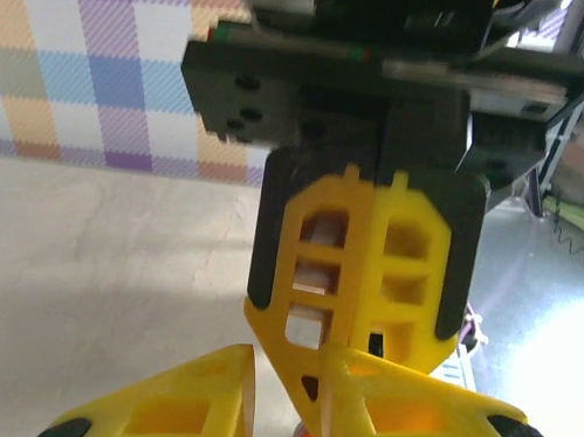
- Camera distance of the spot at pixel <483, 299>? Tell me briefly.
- The range from the camera to the spot at pixel <483, 299> is 58 centimeters.
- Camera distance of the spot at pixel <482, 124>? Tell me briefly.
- The range from the camera to the spot at pixel <482, 124> is 13 centimeters.
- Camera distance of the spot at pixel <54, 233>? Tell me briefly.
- The range from the camera to the spot at pixel <54, 233> is 62 centimeters.
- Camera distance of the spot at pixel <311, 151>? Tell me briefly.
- The range from the camera to the spot at pixel <311, 151> is 11 centimeters.
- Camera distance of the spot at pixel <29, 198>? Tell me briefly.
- The range from the camera to the spot at pixel <29, 198> is 68 centimeters.
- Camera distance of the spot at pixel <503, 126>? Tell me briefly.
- The range from the camera to the spot at pixel <503, 126> is 13 centimeters.
